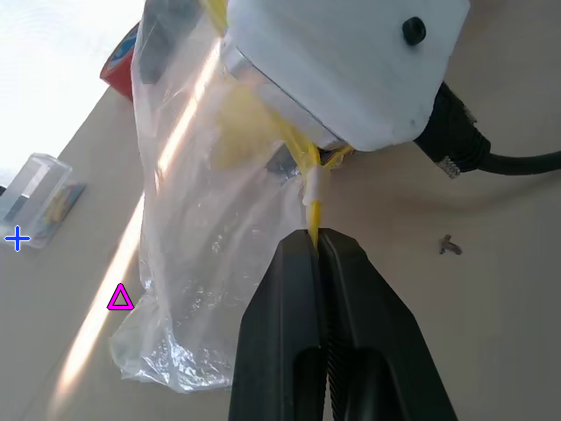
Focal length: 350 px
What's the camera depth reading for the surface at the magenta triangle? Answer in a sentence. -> The camera is 227 millimetres from the surface at the magenta triangle.
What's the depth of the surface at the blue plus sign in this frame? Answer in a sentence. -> I'd estimate 345 millimetres.
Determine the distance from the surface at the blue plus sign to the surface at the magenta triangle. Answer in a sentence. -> It's about 201 millimetres.
